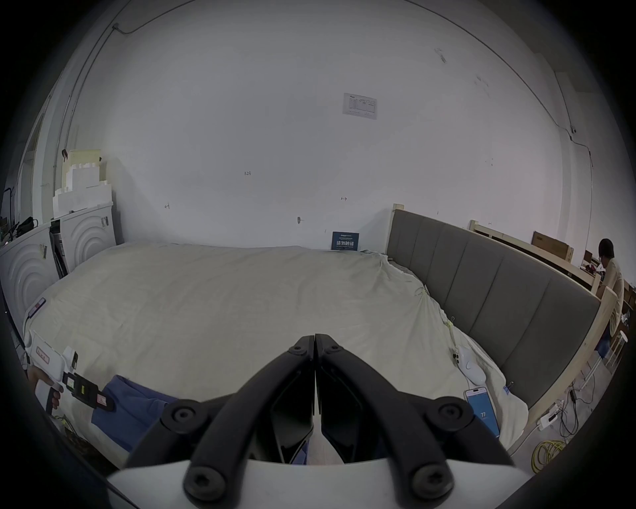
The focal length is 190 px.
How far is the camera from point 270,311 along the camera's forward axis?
0.557 m

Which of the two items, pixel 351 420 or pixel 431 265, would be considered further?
pixel 431 265

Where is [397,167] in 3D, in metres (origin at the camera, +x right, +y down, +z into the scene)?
(0.523, -0.581, 1.099)

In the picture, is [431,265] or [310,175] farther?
[310,175]

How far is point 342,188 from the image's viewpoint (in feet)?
3.700

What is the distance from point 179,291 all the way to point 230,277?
0.225 metres

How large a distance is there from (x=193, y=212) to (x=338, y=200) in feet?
3.231

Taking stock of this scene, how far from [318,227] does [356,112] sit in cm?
80.1

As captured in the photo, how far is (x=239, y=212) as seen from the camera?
1.125m

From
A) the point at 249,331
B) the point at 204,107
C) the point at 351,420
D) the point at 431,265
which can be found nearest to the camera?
the point at 351,420

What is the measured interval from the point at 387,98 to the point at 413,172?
55.4 cm

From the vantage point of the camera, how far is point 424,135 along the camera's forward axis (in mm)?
1021

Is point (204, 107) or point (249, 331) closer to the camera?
point (249, 331)

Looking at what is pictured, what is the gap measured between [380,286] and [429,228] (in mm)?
337

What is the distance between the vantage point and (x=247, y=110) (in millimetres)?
903

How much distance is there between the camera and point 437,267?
0.650 m

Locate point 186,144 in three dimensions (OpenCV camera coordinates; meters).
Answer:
(-0.897, -0.753, 0.926)

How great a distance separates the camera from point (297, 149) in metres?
1.027

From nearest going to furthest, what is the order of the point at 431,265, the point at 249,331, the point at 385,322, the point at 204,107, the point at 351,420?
1. the point at 351,420
2. the point at 249,331
3. the point at 385,322
4. the point at 431,265
5. the point at 204,107

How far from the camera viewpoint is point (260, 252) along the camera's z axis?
1055 mm

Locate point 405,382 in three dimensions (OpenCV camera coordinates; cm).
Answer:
(19.7, 29.0, 33.4)

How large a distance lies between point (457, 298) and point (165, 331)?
0.913m

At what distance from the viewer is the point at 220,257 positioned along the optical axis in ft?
3.063
